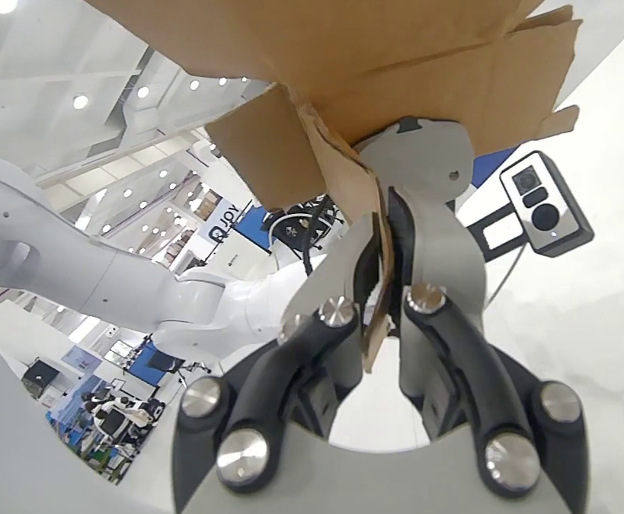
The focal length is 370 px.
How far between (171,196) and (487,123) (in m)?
6.776

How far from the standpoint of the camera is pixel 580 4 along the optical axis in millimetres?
2264

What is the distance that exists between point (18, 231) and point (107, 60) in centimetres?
602.9

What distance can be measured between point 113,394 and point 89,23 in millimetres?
4637

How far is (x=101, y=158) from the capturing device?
6039mm

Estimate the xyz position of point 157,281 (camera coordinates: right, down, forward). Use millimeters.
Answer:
(-188, 30, 496)

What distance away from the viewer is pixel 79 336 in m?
5.594

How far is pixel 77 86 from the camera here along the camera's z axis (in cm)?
508.9

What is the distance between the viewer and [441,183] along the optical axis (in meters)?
0.158

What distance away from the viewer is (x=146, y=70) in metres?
5.799

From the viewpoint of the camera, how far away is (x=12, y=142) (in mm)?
4940

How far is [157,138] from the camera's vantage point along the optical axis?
21.572 ft

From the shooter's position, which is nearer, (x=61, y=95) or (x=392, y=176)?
(x=392, y=176)

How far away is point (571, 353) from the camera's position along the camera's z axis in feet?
1.014

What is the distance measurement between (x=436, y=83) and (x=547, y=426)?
119mm

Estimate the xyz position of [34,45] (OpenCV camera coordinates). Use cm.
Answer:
(-313.8, -237.4, 419.0)

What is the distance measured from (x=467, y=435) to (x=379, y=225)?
0.067 metres

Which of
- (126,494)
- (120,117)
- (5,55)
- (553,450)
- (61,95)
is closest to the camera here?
(553,450)

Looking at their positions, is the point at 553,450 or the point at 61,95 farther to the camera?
the point at 61,95

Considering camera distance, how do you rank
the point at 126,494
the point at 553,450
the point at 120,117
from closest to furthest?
the point at 553,450 → the point at 126,494 → the point at 120,117

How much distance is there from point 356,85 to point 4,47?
17.980 feet

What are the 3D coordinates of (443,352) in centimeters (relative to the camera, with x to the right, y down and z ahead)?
(2.8, 2.0, 7.5)

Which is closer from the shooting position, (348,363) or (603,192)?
(348,363)
